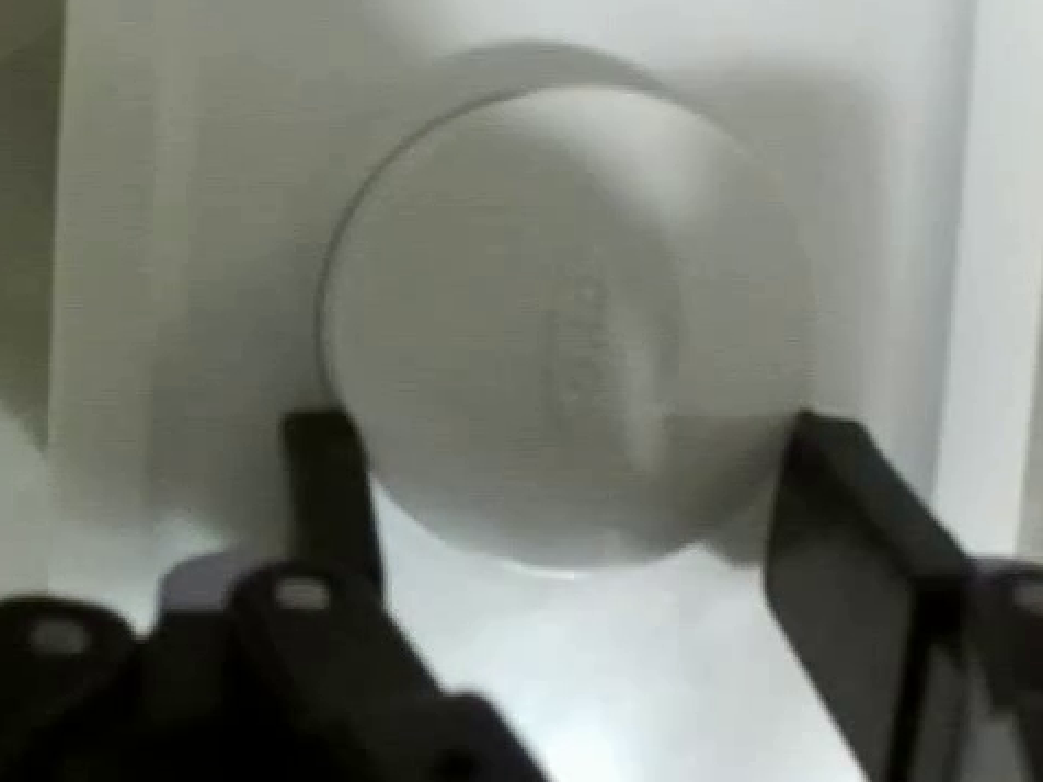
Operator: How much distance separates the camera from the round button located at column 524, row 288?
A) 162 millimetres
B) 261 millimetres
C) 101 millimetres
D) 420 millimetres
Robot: A) 162 millimetres
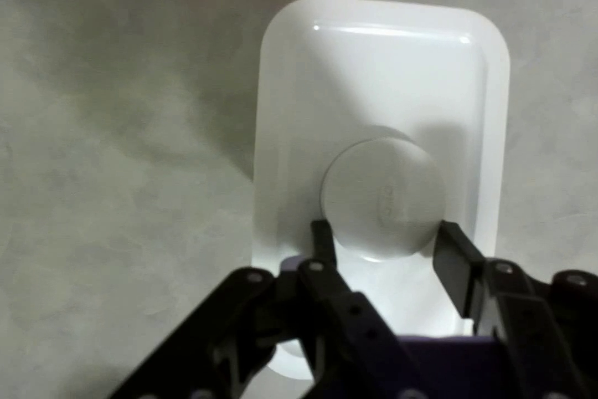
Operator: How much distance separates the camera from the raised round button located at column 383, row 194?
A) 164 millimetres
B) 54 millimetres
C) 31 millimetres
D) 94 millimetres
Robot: A) 164 millimetres
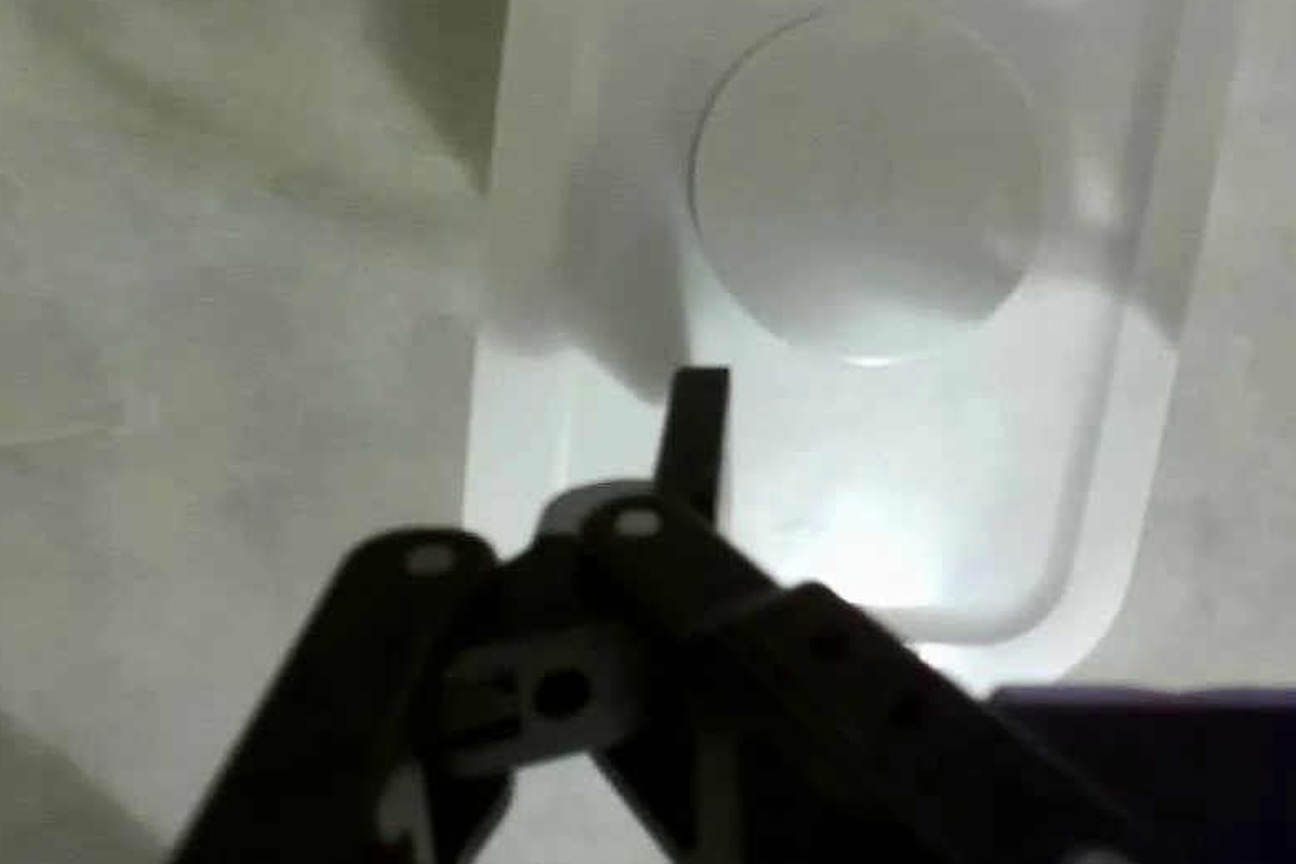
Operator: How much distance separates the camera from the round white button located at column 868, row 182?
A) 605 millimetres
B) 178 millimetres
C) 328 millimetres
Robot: B) 178 millimetres
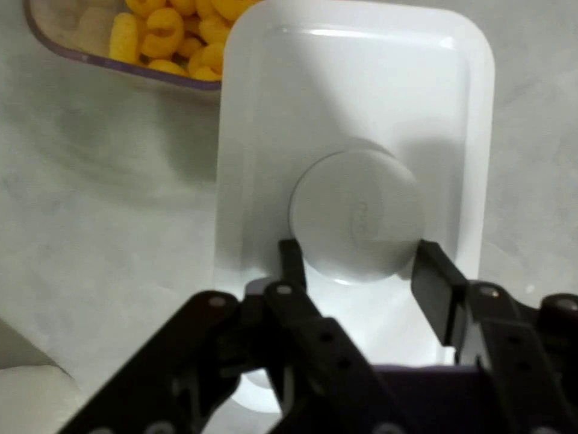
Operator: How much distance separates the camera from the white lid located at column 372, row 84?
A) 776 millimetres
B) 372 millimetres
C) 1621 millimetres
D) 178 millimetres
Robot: D) 178 millimetres
